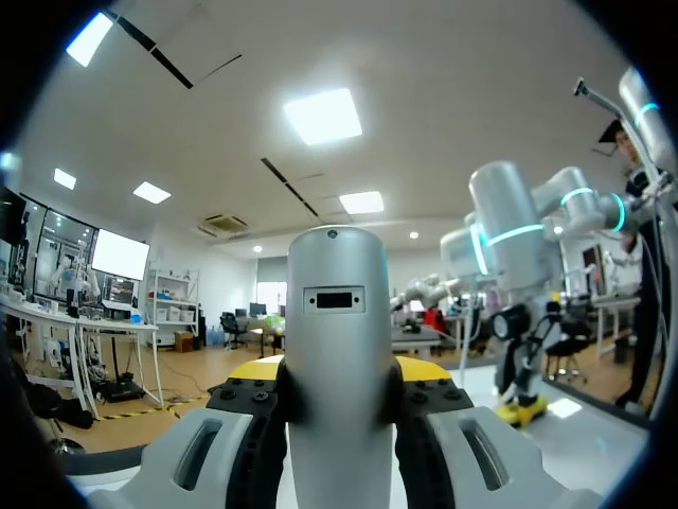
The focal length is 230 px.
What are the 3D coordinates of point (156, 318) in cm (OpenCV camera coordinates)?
(-346.5, 103.3, 296.1)

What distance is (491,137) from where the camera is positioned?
5.938 ft

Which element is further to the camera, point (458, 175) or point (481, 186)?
point (458, 175)

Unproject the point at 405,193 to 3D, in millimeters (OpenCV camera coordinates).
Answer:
(913, -1037, 3183)

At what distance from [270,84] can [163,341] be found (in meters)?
4.47

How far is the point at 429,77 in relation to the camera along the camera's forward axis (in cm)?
128.8

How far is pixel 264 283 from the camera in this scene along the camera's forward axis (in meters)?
5.78

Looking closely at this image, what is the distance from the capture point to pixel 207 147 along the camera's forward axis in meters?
1.96

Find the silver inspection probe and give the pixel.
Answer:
(336, 308)

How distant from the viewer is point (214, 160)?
219.7cm

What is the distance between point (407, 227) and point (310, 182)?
217.1cm

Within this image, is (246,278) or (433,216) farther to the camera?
(246,278)

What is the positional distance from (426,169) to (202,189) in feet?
10.37

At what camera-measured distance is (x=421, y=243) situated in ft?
16.21

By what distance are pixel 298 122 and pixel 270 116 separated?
0.31 meters

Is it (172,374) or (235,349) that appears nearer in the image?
(172,374)

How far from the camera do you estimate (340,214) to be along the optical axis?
3.89 m

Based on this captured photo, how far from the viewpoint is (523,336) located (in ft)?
0.72
